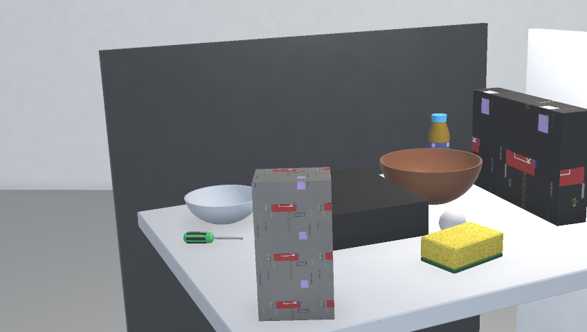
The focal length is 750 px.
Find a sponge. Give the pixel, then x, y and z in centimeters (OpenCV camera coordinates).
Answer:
(462,247), at (23.7, 11.4, 104.7)

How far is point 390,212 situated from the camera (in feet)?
3.845

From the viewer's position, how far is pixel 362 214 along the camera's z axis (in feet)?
3.791

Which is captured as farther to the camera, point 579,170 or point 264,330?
point 579,170

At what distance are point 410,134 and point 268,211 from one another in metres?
0.976

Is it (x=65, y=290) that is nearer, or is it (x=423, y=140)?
(x=423, y=140)

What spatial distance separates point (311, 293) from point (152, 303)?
80.3cm

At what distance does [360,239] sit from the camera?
3.820 ft

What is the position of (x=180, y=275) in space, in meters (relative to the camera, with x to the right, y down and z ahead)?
(-0.170, 0.165, 1.118)

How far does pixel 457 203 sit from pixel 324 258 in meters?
0.534

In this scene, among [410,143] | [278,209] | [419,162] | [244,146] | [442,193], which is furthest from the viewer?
[410,143]

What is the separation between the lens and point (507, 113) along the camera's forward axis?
52.44 inches

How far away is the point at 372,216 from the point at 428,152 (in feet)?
1.161

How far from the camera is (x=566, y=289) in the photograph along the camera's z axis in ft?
3.412

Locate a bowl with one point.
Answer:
[432,182]

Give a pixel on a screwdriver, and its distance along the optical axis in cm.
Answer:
[203,237], 119.7 cm

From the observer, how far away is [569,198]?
121.7 cm

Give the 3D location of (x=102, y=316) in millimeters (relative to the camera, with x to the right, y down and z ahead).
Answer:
(-615, 485, 2403)

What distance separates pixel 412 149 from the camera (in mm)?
1467

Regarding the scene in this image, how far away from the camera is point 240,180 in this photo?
65.10 inches

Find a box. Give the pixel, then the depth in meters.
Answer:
[293, 243], 0.900 meters
